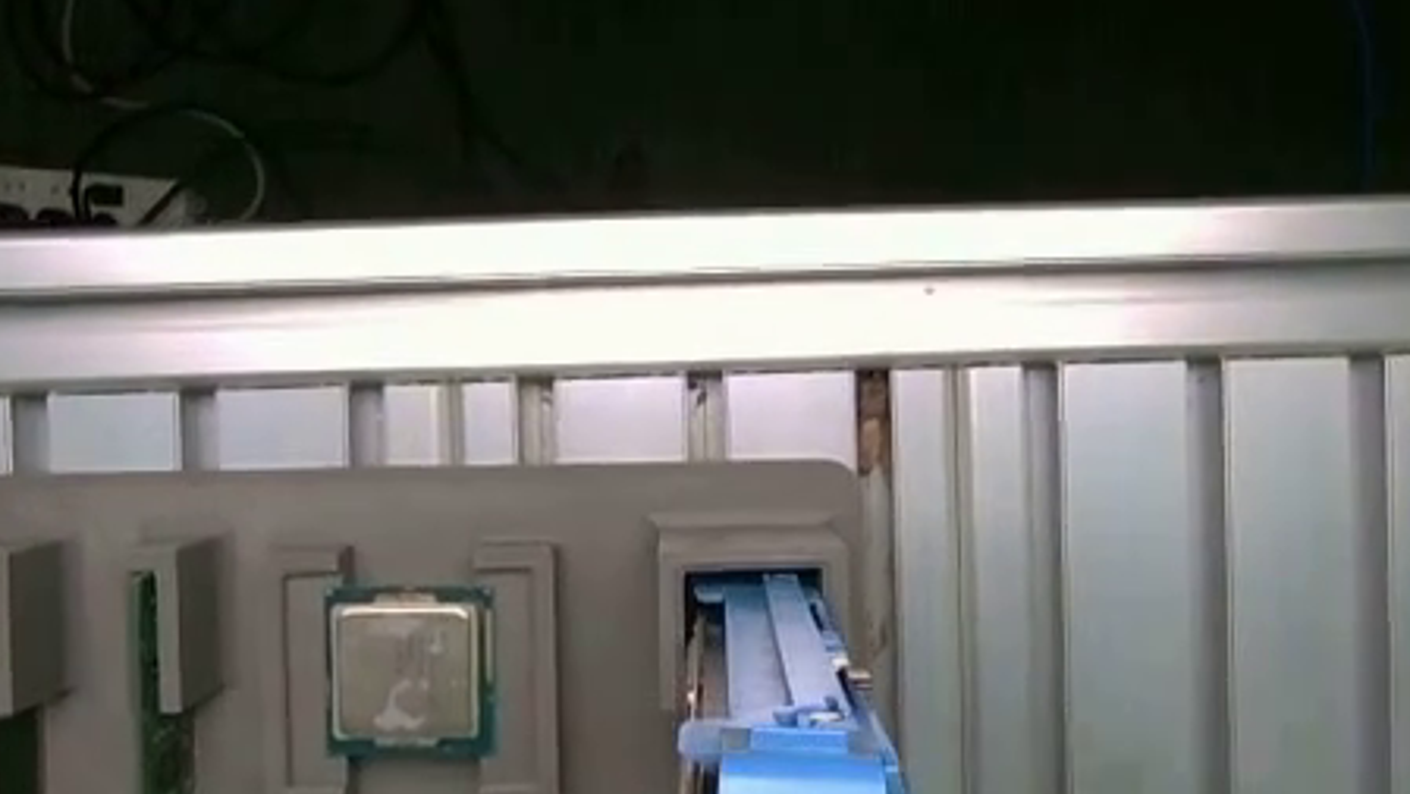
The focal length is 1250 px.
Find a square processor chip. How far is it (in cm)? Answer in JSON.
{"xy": [403, 670], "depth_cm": 27.3}
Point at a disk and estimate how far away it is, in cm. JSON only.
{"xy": [783, 688], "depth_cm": 17.3}
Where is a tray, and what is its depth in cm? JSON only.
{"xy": [569, 513], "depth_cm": 28.6}
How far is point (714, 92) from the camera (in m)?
1.114
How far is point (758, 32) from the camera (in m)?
1.114
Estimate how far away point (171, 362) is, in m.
0.291
